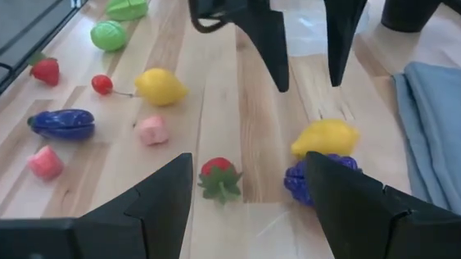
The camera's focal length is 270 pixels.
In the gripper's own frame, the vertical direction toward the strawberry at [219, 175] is down.
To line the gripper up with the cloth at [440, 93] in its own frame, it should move 0.225m to the right and 0.022m down.
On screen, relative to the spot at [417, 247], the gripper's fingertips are higher.
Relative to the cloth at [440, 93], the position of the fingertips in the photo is lower.
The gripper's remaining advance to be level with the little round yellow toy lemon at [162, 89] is 0.198m.
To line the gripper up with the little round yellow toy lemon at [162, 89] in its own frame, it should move 0.082m to the left and 0.022m down.
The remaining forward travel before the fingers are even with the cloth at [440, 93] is 0.184m.
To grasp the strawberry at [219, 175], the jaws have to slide left.
